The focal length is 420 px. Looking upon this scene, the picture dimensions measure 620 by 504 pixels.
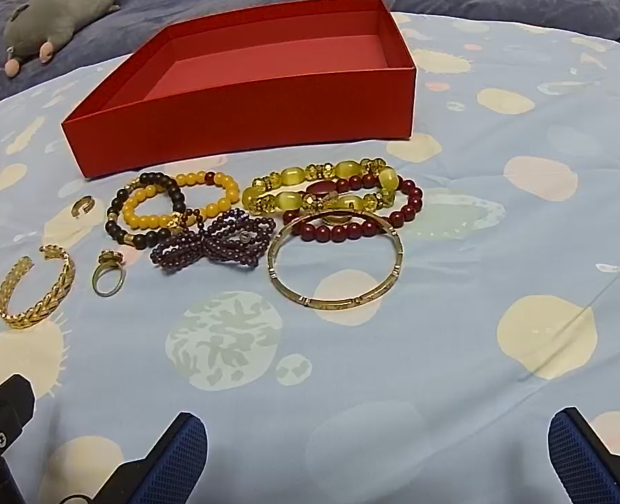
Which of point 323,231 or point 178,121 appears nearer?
point 323,231

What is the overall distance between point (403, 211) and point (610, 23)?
1.04 meters

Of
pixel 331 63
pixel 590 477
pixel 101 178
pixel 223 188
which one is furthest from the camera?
pixel 331 63

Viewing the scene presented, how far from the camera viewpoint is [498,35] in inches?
16.71

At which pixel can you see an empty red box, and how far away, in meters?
[267,85], 0.241 meters

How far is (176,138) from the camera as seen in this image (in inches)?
10.50

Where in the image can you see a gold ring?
(109, 275)

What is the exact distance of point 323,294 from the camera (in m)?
0.18

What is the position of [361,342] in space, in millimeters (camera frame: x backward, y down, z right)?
(-165, 36, 20)

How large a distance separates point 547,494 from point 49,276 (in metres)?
0.27

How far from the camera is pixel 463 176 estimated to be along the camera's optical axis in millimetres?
231

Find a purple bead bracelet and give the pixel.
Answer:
(215, 246)

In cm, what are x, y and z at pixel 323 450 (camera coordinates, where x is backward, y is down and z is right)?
(-13.6, 6.8, 0.3)

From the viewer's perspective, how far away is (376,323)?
17.0 cm

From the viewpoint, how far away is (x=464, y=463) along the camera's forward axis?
123 mm

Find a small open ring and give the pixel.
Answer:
[83,209]

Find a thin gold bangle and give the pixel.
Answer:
[336,267]

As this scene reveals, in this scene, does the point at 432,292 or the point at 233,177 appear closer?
the point at 432,292

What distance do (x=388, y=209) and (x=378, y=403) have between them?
109mm

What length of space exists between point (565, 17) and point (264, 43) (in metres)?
0.80

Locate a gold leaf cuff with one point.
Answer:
[33,294]

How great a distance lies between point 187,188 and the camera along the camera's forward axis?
0.26 m

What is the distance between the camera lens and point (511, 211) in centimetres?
20.6
